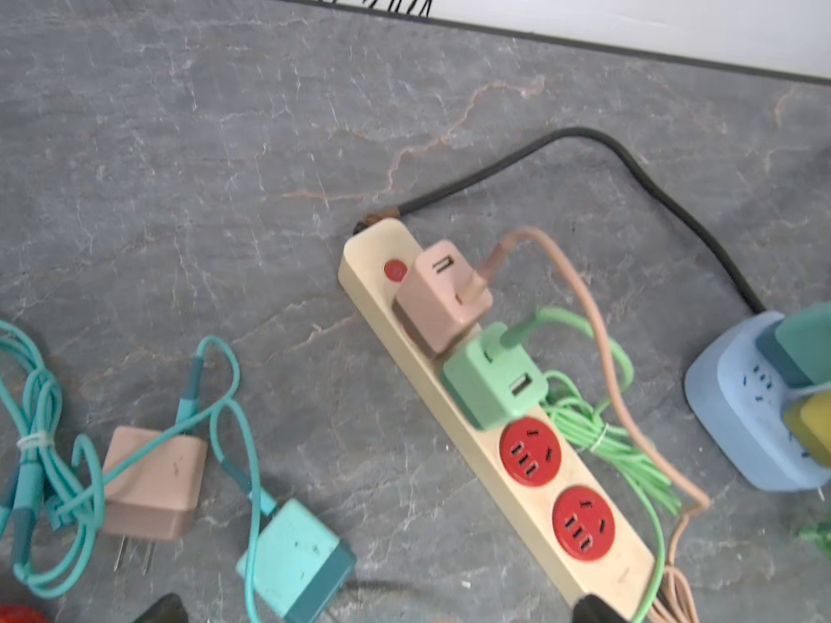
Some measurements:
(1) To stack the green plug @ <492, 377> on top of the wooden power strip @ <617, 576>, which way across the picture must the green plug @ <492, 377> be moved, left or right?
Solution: right
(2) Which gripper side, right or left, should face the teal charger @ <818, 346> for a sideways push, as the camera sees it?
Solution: right
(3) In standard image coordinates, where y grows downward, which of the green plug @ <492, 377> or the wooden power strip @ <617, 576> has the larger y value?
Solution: the wooden power strip
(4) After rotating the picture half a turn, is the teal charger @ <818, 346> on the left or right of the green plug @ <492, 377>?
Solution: left
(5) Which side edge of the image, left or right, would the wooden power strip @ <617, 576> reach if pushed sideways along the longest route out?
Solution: left
